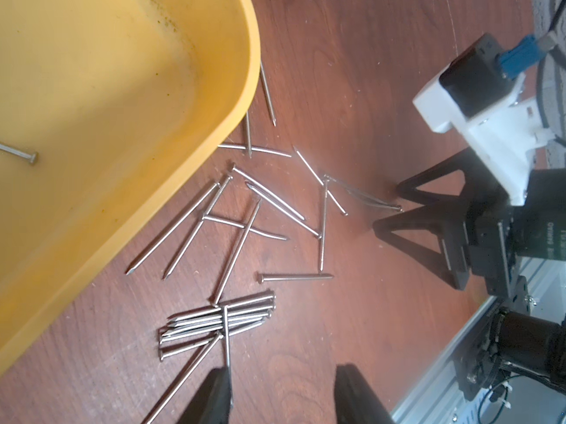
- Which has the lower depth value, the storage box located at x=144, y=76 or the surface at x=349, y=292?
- The storage box located at x=144, y=76
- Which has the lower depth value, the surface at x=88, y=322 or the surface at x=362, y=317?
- The surface at x=88, y=322
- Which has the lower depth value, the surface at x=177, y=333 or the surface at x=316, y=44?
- The surface at x=177, y=333
